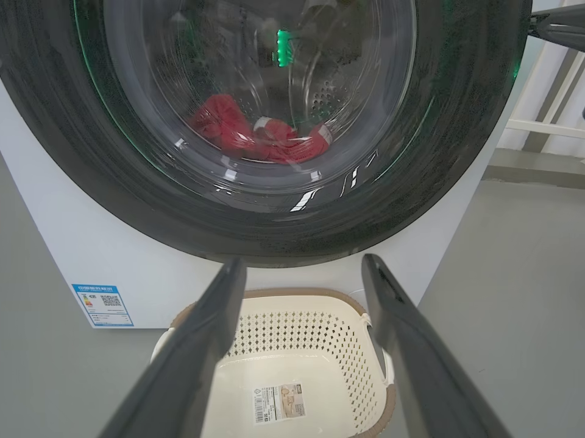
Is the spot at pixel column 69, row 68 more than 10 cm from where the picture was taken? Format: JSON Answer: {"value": true}
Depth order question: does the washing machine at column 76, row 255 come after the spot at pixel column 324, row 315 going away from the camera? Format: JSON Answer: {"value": false}
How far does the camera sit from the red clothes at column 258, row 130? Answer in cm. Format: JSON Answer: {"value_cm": 42.4}
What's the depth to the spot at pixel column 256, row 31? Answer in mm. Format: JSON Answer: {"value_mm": 348}
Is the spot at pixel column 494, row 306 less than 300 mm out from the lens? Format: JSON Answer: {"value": false}
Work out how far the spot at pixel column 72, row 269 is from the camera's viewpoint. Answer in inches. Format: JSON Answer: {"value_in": 16.9}
